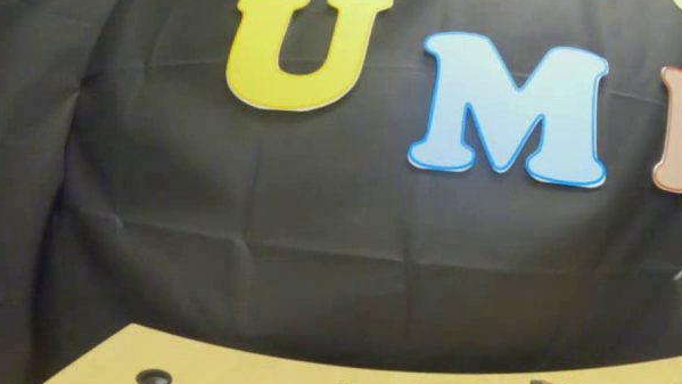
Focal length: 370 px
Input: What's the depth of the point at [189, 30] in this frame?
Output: Approximately 802mm.
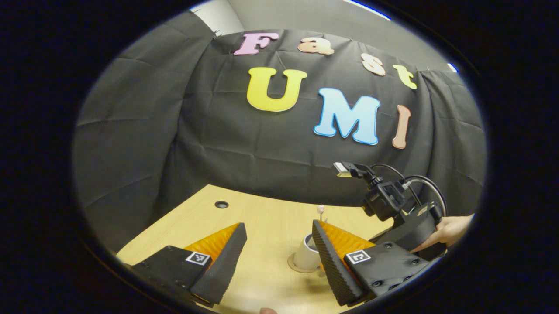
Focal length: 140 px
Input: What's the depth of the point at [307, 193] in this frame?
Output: Approximately 830mm.
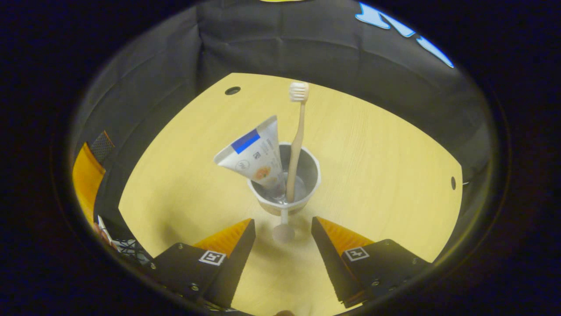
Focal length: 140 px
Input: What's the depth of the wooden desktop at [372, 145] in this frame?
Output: Approximately 329mm.
